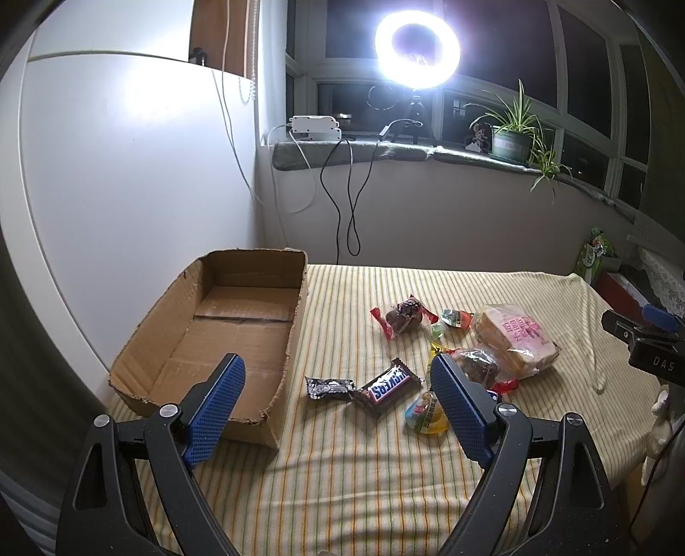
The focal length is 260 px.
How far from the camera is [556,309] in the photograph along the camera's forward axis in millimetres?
344

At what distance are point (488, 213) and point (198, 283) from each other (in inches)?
29.97

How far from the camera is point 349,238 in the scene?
29.96 inches

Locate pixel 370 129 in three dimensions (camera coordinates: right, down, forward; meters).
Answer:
(0.187, -0.873, 1.300)

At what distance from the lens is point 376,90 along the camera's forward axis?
3.750 ft

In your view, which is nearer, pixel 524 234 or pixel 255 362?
pixel 255 362

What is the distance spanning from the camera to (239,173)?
1.866 feet

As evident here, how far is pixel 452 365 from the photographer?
0.316ft

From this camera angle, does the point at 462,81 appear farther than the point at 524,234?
Yes

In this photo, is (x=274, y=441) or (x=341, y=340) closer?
(x=274, y=441)

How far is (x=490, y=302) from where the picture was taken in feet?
1.21

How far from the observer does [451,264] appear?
0.78 m

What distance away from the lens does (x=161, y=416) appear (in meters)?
0.06

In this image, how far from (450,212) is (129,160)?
0.75 meters

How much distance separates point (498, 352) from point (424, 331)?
3.95 inches

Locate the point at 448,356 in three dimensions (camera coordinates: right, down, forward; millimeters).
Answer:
(47, 31, 103)

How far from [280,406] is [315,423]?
1.82 inches

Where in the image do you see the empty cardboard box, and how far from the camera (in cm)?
(206, 338), 29.8 cm
